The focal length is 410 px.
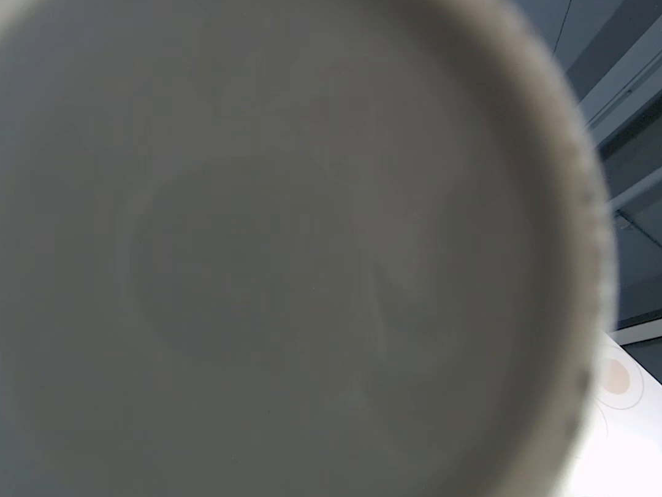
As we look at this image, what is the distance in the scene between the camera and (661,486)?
745 mm

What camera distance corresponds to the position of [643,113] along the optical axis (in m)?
2.46

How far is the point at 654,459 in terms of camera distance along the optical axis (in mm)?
758

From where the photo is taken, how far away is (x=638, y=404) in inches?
30.95
